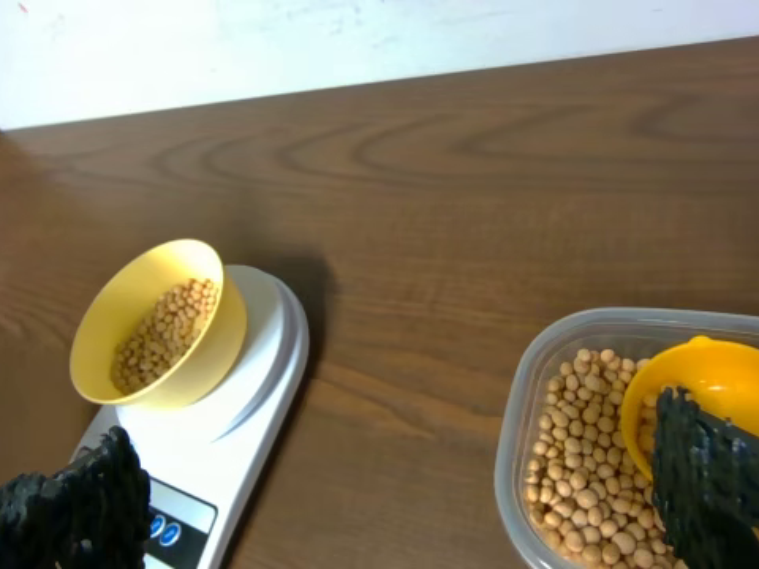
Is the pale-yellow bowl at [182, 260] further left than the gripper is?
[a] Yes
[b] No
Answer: [a]
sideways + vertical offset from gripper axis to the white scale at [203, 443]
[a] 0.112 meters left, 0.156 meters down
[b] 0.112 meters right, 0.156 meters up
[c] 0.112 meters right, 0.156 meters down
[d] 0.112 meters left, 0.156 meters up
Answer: [a]
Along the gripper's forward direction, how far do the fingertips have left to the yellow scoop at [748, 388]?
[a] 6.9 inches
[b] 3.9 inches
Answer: [b]
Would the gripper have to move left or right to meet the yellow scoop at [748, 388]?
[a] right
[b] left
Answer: [a]
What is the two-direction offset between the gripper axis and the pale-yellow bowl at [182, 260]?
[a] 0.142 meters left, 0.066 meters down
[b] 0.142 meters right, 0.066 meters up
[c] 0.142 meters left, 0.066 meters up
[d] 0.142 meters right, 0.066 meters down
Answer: [a]
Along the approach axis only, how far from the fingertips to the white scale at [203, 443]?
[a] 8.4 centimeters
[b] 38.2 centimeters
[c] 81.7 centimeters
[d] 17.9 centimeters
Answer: [d]
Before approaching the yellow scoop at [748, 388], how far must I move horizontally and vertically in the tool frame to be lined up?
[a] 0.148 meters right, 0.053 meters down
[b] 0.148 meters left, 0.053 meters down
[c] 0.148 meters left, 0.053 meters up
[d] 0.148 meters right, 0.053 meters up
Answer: [a]
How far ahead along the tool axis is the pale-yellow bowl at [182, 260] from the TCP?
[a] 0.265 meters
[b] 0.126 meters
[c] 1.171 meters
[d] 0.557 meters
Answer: [a]
